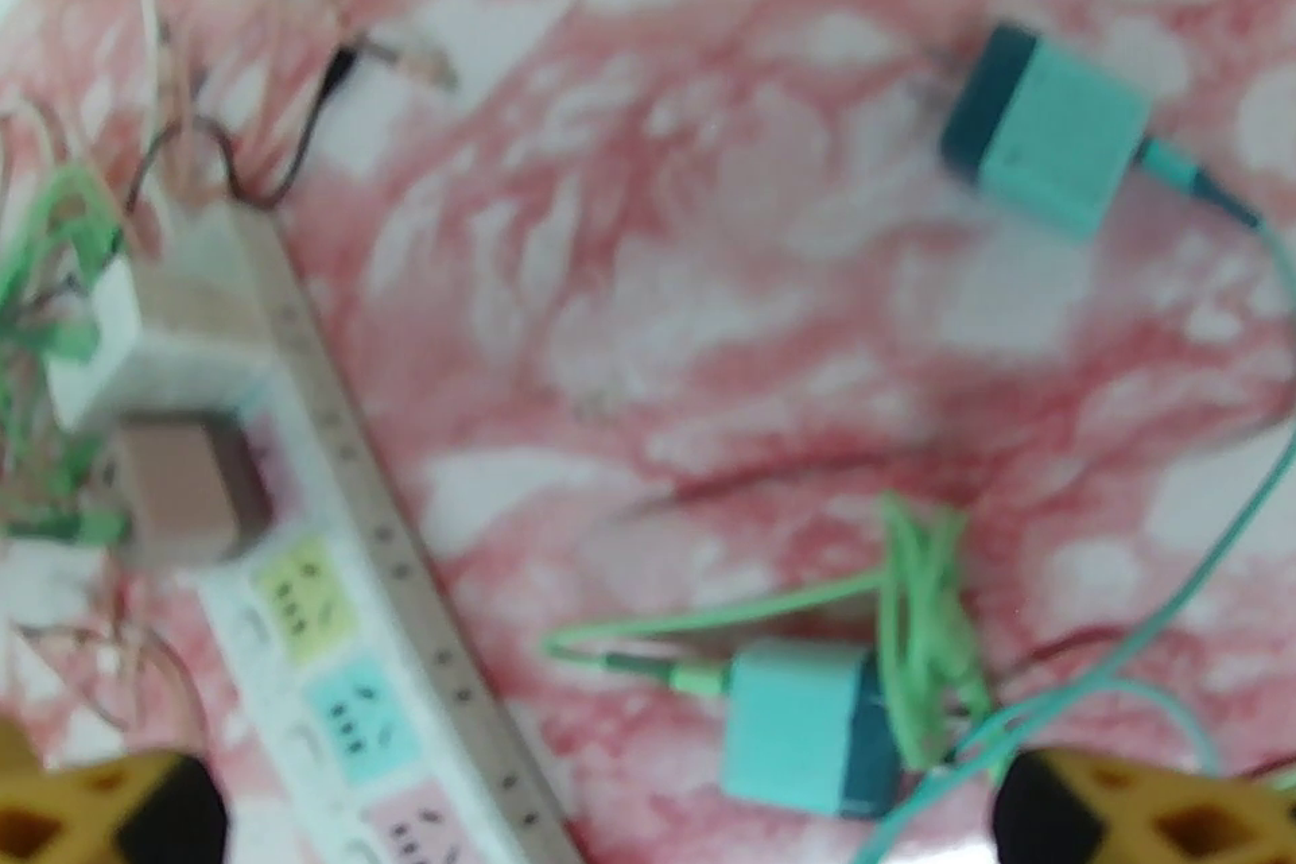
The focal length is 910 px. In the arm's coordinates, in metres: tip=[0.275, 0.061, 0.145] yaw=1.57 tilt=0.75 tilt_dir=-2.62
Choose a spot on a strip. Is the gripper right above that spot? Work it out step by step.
Strip: at (423, 728)
Going straight down, the gripper lands at: (838, 670)
Offset right in the picture: about -0.116 m
Offset up in the picture: about -0.024 m
Picture right, in the arm's axes = (cos(yaw), sin(yaw)) = (cos(1.57), sin(1.57)) = (0.001, 1.000)
Picture up, in the arm's axes = (-sin(yaw), cos(yaw)) = (-1.000, 0.001)
Move = offset right * picture right + offset up * picture up = -0.116 * (0.001, 1.000) + (-0.024) * (-1.000, 0.001) = (0.024, -0.116) m
New position = tip + move = (0.275, 0.061) + (0.024, -0.116) = (0.299, -0.055) m
Length of the move = sqrt(0.024^2 + (-0.116)^2) = 0.118 m
Lined up (within 0.02 m)? 0.118 >= 0.02, so no
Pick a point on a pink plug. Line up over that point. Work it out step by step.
Pink plug: at (190, 488)
Going straight down, the gripper lands at: (838, 670)
Offset right in the picture: about -0.185 m
Offset up in the picture: about 0.044 m
Picture right, in the arm's axes = (cos(yaw), sin(yaw)) = (cos(1.57), sin(1.57)) = (0.001, 1.000)
Picture up, in the arm's axes = (-sin(yaw), cos(yaw)) = (-1.000, 0.001)
Move = offset right * picture right + offset up * picture up = -0.185 * (0.001, 1.000) + 0.044 * (-1.000, 0.001) = (-0.044, -0.185) m
New position = tip + move = (0.275, 0.061) + (-0.044, -0.185) = (0.231, -0.124) m
Length of the move = sqrt((-0.044)^2 + (-0.185)^2) = 0.190 m
Lined up already (within 0.02 m)? 0.190 >= 0.02, so no
